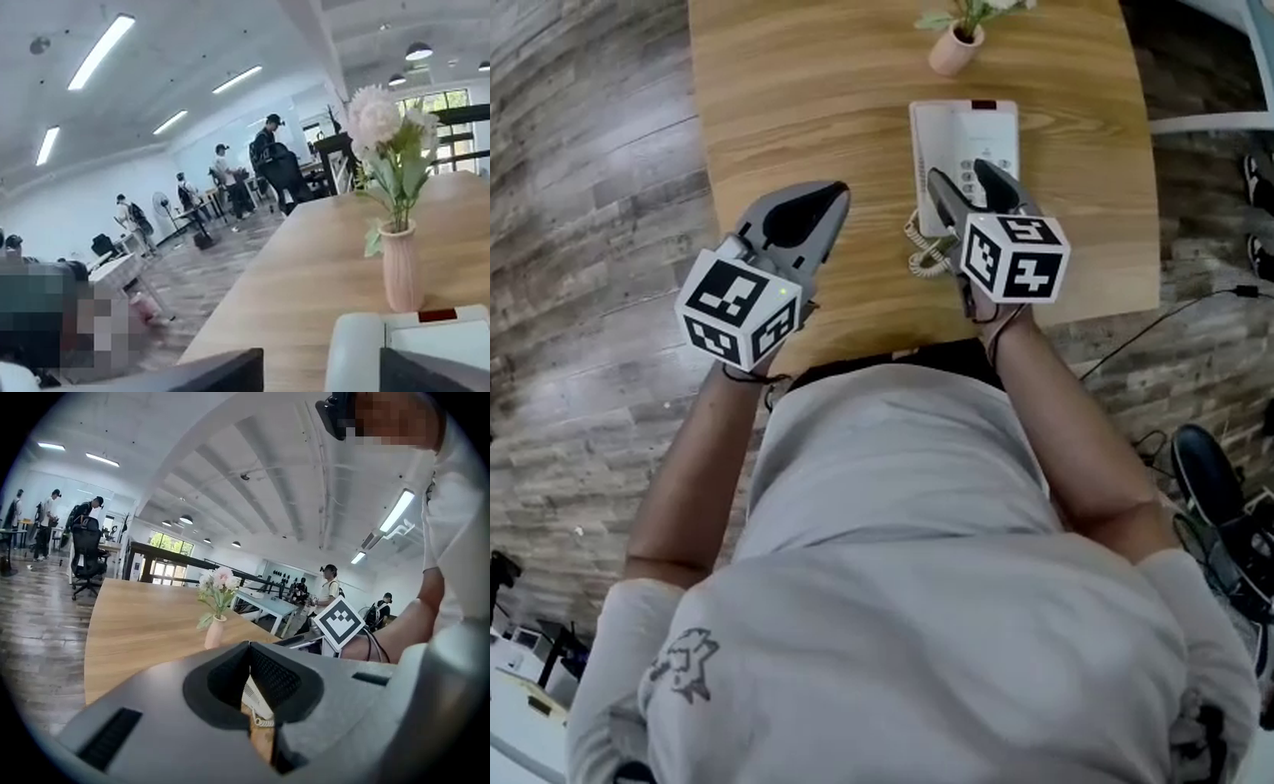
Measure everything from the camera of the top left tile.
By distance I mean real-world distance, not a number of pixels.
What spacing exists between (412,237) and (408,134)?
0.121 m

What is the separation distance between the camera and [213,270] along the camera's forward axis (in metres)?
2.853

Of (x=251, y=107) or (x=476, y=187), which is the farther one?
(x=251, y=107)

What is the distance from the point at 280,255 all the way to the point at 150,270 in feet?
14.703

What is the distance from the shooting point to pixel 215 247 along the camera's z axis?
376.1 cm

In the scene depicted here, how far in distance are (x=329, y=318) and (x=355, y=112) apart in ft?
0.966

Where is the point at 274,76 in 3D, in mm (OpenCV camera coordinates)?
(549, -2903, 5137)

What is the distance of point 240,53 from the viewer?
16.110ft

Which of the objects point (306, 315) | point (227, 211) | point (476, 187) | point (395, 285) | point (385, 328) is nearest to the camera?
point (385, 328)

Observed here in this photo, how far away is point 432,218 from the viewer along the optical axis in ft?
1.298

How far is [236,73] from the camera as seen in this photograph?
527.7cm

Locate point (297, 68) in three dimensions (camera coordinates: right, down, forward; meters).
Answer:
(1.037, -3.050, 4.905)

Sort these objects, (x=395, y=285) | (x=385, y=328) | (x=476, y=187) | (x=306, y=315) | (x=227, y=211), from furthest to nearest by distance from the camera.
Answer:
(x=227, y=211) → (x=476, y=187) → (x=306, y=315) → (x=395, y=285) → (x=385, y=328)

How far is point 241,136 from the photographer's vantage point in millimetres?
5707

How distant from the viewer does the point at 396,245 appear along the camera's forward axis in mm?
203

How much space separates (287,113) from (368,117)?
544.7 centimetres

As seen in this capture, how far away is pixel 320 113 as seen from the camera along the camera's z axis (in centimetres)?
492.7

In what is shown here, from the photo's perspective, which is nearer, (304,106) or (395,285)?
(395,285)

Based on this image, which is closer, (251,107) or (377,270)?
(377,270)

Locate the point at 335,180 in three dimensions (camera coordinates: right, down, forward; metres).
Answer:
(0.453, -0.094, 1.054)

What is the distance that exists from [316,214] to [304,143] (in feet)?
15.542

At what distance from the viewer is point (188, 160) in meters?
6.343

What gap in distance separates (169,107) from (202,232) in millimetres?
3738
